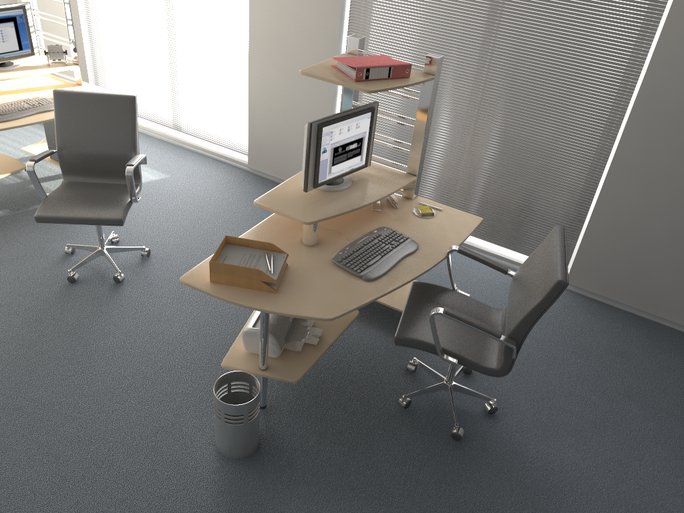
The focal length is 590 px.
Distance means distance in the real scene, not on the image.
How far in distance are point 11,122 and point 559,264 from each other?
3.49 meters

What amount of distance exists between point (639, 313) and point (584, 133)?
1283 mm

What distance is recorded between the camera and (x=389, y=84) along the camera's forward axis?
2900mm

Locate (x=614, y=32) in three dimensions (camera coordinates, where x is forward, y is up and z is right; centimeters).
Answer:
(341, 129, 157)

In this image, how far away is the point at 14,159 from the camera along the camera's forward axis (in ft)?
14.4

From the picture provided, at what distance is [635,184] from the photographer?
3.66m

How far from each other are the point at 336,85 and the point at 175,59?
1.65 metres

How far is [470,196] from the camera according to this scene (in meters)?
4.35

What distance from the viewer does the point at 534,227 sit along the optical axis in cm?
420

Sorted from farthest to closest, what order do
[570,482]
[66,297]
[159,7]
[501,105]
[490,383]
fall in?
[159,7] > [501,105] > [66,297] > [490,383] > [570,482]

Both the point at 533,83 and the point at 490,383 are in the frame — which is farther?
the point at 533,83

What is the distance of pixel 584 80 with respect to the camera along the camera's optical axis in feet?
11.8

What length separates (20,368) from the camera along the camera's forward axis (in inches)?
122

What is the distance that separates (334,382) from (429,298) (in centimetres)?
71

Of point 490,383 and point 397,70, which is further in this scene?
point 490,383

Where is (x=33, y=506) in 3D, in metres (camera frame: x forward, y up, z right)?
(2.49, -1.05, -1.30)

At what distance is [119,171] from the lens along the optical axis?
12.4 feet

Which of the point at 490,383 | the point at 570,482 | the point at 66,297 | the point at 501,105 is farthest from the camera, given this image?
the point at 501,105

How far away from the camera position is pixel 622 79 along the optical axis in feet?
11.5

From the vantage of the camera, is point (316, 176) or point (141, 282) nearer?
point (316, 176)

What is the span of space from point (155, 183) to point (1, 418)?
2469mm

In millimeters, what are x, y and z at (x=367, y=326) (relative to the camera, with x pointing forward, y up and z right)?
(3650, -430, 154)

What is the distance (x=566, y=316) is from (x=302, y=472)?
6.97 ft
